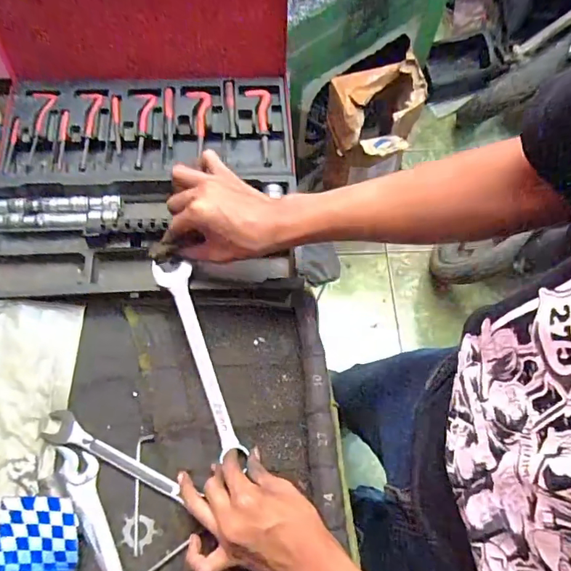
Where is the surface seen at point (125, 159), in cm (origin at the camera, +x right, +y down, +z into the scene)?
(-20.5, -16.2, 61.0)

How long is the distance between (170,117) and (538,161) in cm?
48.0

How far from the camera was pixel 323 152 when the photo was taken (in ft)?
4.826

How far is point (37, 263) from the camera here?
0.558 meters

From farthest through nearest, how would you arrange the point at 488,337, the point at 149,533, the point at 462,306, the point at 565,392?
the point at 462,306 > the point at 149,533 > the point at 488,337 > the point at 565,392

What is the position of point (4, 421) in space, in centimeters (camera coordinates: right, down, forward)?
(-28.6, 13.8, 46.8)

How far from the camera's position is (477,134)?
1623mm

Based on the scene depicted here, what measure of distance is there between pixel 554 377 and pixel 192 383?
366 mm

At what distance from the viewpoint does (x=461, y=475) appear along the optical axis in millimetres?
314

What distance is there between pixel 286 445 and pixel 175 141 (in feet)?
1.397

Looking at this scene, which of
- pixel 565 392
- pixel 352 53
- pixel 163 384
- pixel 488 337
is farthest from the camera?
pixel 352 53

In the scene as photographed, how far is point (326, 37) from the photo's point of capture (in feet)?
3.791

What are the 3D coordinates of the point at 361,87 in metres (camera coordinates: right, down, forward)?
(0.175, -0.456, 1.107)

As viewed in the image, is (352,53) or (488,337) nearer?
(488,337)

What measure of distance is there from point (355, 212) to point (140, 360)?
0.289 metres

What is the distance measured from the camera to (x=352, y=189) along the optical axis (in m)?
0.443

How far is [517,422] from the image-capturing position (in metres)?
0.265

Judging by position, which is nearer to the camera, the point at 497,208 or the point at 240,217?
the point at 497,208

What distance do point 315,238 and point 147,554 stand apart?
349 mm

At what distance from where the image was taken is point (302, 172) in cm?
147.8

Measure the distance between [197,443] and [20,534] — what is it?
0.178 metres

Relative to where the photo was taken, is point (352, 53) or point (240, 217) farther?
point (352, 53)

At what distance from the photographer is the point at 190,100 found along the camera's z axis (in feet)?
2.174
